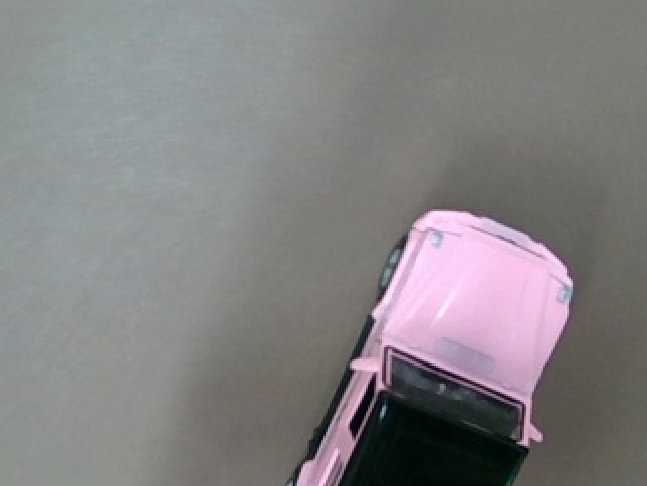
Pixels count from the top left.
Based on this photo, what's the distance between the jeep at [420, 436] and point [489, 424]? (Unit: centimetres) Number only. 1.9
